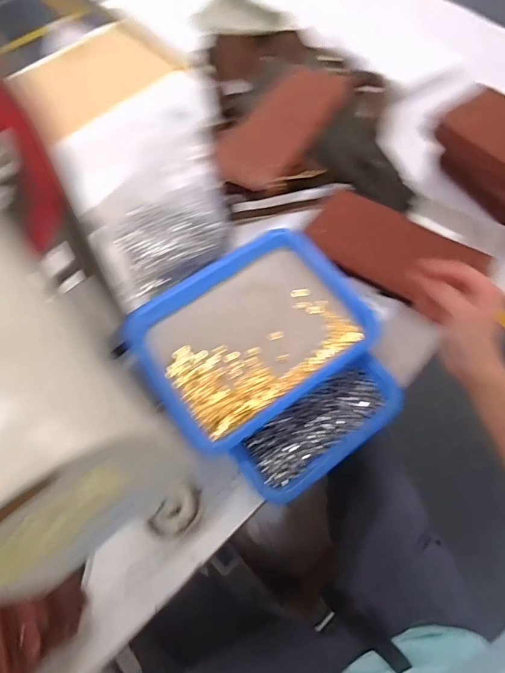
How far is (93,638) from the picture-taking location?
456 mm

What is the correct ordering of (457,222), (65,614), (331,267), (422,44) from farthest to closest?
(422,44) → (457,222) → (331,267) → (65,614)

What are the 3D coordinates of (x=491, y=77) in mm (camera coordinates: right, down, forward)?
(511, -555, 886)

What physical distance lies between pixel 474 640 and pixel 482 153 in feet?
2.041

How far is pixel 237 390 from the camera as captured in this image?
0.526 meters

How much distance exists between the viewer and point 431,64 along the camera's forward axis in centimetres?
98.7

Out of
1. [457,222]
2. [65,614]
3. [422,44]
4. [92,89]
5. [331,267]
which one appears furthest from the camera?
[422,44]

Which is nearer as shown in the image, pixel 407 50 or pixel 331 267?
pixel 331 267

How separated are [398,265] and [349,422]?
229mm

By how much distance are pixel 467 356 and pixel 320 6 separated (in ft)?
3.693

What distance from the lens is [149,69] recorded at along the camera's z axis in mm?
869

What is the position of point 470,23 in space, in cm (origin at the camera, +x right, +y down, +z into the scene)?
(45.5, -65.3, 86.4)

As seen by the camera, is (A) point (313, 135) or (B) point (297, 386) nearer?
(B) point (297, 386)

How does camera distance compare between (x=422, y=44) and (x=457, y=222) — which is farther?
(x=422, y=44)

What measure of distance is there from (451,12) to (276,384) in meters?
0.921

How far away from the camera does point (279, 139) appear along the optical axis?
64.3 cm

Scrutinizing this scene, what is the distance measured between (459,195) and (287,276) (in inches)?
12.76

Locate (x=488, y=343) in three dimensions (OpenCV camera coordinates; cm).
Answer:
(25.2, 0.7, 44.2)

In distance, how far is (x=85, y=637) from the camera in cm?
45.3

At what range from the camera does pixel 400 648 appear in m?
0.500

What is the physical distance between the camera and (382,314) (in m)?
0.591

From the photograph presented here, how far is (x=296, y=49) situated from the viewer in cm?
80.3

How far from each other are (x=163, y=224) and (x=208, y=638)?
61.1cm
